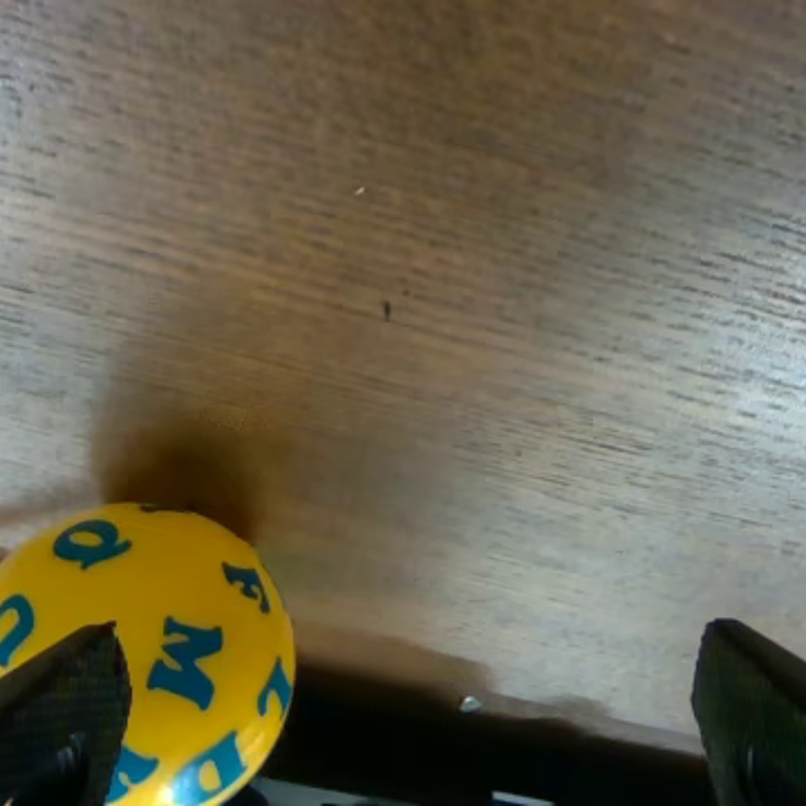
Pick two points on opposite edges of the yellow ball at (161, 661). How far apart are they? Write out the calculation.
Physical size ≈ 6.0 cm
Endpoints: (2, 562), (276, 733)
Size in pixels = √((276 − 2)² + (733 − 562)²) = 323 px
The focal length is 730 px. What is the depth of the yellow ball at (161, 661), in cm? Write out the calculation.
Distance = focal length × physical size / size in pixels = 730 × 6.0 / 323 = 13.6 cm
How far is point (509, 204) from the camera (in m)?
0.104
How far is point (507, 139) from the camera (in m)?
0.098
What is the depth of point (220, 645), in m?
0.129
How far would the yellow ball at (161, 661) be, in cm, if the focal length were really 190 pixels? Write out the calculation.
Distance = focal length × physical size / size in pixels = 190 × 6.0 / 323 = 3.5 cm
